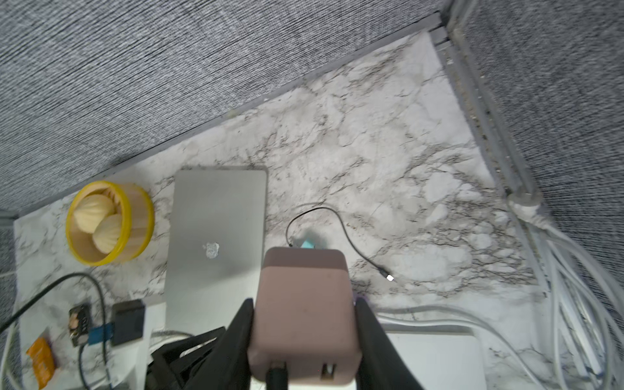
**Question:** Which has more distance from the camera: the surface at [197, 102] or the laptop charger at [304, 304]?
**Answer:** The farther one is the surface at [197, 102].

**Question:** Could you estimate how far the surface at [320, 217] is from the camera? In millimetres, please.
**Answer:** Around 406 mm.

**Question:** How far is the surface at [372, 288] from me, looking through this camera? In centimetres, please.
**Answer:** 37.2 cm.

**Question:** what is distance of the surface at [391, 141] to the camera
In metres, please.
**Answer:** The camera is 0.390 m from the surface at [391, 141].

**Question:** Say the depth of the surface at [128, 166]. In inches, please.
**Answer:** Somewhere near 20.1 in.

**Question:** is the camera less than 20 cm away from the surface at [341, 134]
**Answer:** No

